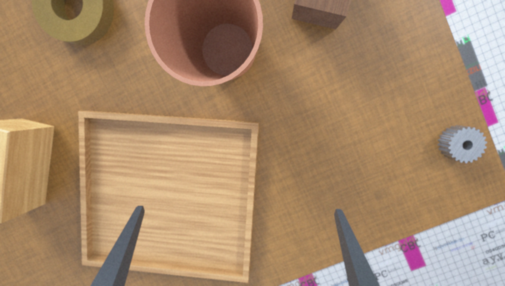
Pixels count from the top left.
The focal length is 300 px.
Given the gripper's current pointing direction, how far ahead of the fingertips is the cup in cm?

~21.5 cm

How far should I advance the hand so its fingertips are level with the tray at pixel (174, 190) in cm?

~13.4 cm

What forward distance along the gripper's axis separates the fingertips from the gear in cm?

~13.3 cm

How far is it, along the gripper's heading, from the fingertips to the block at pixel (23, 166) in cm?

~13.4 cm

